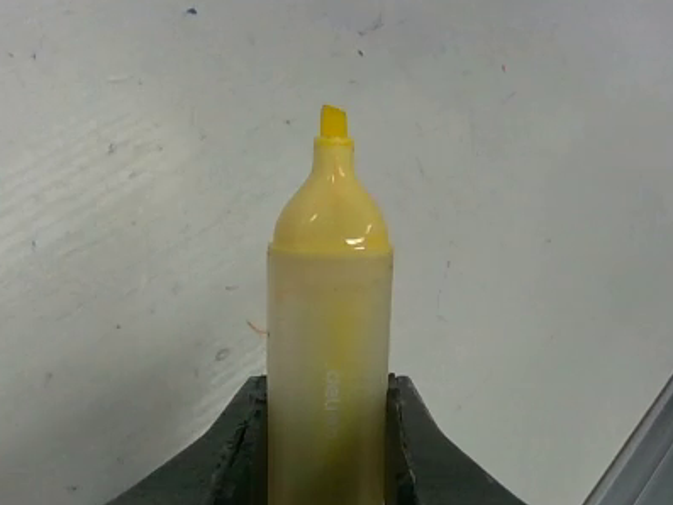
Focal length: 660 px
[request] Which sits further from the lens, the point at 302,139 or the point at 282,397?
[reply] The point at 302,139.
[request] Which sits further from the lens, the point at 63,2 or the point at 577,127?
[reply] The point at 577,127.
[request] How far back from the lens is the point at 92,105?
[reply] It's about 0.208 meters away.
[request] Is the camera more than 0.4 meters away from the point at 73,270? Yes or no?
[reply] No
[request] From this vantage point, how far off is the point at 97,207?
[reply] That's 0.203 meters.
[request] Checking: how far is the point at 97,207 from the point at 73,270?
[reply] It's about 0.020 meters.
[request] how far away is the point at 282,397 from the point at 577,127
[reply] Roughly 0.243 meters.
